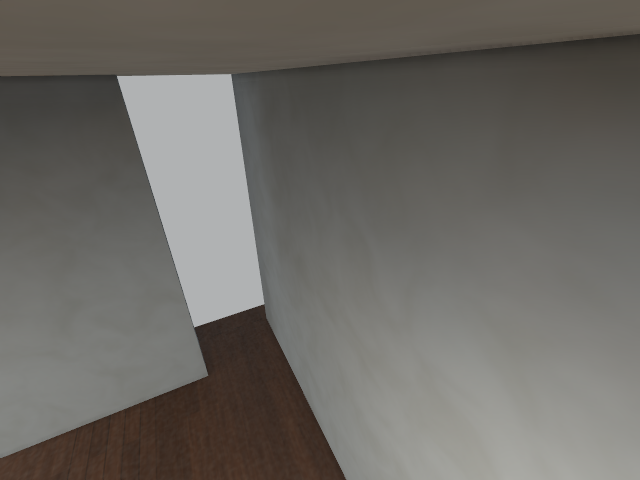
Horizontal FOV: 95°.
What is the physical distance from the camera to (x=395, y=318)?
50.04 inches

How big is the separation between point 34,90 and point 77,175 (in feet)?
1.792

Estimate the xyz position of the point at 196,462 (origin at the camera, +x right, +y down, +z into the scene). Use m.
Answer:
(-1.119, 2.016, 2.677)

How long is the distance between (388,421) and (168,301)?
88.79 inches

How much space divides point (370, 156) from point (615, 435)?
1009 millimetres

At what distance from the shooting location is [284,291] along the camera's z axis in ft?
9.626

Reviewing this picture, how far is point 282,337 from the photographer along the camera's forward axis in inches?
140.44

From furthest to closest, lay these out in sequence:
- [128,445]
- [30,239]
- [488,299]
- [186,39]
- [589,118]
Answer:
[128,445] > [30,239] > [488,299] > [589,118] > [186,39]

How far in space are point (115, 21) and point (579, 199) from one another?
30.64 inches

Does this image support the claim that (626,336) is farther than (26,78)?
No

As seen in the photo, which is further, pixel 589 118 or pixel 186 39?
pixel 589 118

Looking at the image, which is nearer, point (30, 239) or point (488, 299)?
point (488, 299)

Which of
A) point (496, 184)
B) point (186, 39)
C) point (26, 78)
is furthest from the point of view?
point (26, 78)

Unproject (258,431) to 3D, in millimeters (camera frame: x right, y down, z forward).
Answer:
(-604, 1881, 2901)

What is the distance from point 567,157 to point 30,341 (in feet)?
11.703

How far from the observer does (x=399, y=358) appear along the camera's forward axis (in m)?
1.318

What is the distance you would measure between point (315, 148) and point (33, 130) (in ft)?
6.165

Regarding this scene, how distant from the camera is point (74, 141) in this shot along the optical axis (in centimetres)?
203.1

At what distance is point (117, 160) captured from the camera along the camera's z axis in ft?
7.176

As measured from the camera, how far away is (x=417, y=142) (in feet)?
3.038

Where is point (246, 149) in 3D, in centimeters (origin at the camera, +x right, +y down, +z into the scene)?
(-73.6, -90.6, 295.8)

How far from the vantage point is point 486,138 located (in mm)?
724

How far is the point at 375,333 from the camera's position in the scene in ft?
4.796
